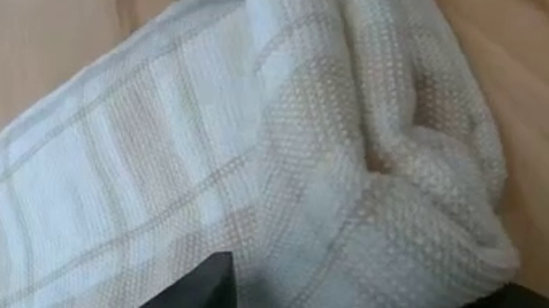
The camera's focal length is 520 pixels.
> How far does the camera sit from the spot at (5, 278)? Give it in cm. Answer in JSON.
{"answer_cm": 18.2}
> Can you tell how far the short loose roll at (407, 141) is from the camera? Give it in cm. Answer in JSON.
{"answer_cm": 9.2}
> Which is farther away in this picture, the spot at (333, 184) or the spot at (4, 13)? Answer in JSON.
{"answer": "spot at (4, 13)"}
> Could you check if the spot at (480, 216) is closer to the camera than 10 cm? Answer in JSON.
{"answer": true}
